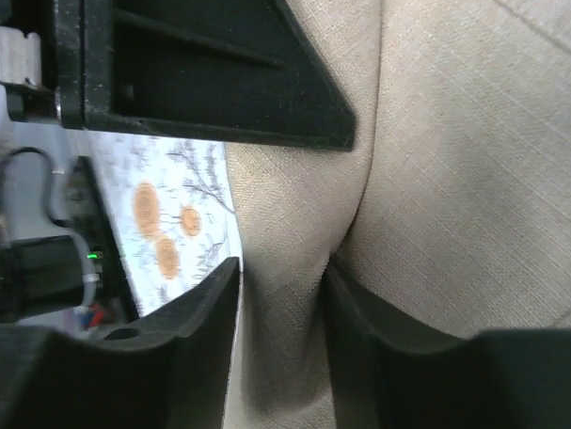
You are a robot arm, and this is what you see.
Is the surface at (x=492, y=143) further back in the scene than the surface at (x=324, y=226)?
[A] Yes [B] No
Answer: [B]
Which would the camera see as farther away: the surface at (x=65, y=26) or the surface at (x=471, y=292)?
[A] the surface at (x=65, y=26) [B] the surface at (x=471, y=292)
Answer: [B]
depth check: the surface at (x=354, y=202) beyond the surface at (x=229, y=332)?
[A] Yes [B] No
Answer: [A]
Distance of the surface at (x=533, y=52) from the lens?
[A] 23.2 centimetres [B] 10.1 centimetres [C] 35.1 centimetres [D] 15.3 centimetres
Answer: [B]
